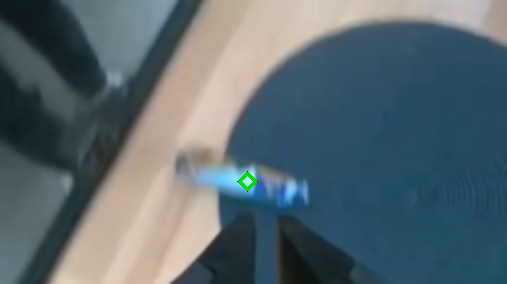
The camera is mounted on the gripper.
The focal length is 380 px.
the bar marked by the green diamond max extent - 5.3 inches
